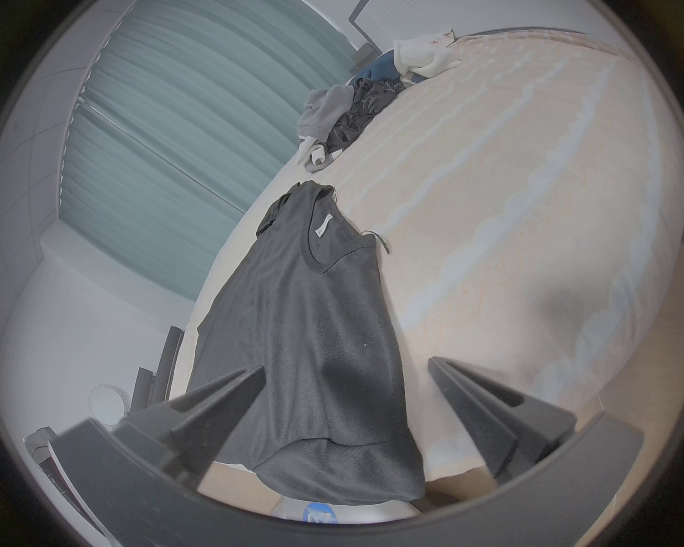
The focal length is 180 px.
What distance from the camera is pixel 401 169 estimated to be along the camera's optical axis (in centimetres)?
18.3

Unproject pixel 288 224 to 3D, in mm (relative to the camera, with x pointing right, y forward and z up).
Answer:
(-97, 325, 91)

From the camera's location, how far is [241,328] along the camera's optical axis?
0.867ft

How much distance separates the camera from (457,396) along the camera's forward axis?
0.06 m

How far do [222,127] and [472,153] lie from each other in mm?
1802

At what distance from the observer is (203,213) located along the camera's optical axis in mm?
1519

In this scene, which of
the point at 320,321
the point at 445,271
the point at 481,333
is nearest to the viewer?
the point at 481,333

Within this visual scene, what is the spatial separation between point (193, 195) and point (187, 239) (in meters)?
0.53

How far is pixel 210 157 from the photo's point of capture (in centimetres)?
120.9

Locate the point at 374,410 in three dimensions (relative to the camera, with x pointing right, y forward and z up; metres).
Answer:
(0.018, 0.087, -0.075)

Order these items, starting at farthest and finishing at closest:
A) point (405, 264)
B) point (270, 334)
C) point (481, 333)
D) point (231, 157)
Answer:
point (231, 157) → point (270, 334) → point (405, 264) → point (481, 333)

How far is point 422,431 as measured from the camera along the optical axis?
7.0 cm

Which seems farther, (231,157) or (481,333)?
(231,157)

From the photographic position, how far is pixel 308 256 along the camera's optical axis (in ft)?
0.72

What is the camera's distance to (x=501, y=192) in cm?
9.3

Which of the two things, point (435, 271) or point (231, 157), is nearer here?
point (435, 271)

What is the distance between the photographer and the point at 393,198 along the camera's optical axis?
0.17 metres

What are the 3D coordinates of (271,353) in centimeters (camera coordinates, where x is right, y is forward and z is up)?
(-7.2, 17.5, -8.3)

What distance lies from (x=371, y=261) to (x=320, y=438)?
0.432ft

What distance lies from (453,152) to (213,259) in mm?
2386

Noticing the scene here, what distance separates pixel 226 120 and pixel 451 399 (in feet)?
6.19

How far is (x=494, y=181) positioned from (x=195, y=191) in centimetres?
205.9

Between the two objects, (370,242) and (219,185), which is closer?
(370,242)
